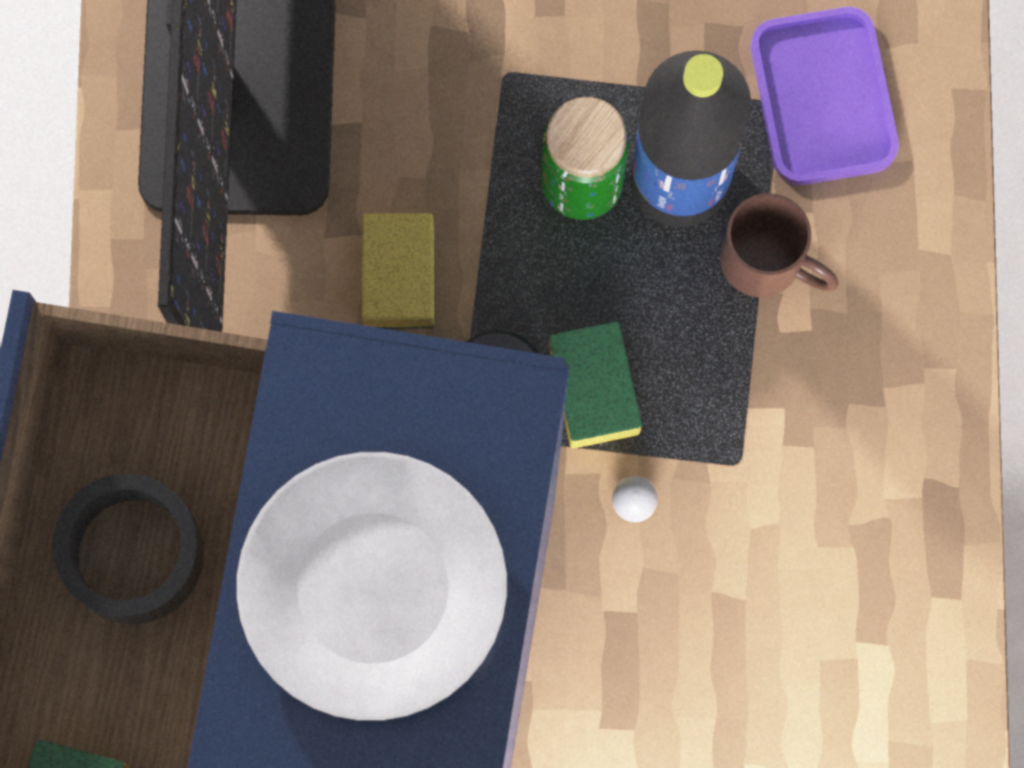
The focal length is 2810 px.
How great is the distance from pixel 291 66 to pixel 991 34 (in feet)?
3.743

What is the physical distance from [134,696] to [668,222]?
0.771m

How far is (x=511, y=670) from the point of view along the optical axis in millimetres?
1819

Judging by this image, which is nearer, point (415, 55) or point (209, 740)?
point (209, 740)

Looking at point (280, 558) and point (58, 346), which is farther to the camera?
point (58, 346)

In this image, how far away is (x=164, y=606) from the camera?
1906mm

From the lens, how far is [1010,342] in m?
3.272

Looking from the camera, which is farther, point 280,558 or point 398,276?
point 398,276

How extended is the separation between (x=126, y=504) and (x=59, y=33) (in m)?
1.500

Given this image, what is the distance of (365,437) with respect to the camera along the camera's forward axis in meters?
1.850

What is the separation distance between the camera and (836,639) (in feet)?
7.951

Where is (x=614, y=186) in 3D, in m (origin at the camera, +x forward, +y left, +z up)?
(2.422, -0.088, 0.171)

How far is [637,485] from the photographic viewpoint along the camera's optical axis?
241.2 cm

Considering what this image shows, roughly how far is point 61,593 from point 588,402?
2.050 ft

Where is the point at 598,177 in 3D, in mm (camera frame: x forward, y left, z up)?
(2370, -73, 174)

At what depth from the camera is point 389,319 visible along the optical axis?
8.007 ft

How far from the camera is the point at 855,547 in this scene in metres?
2.439
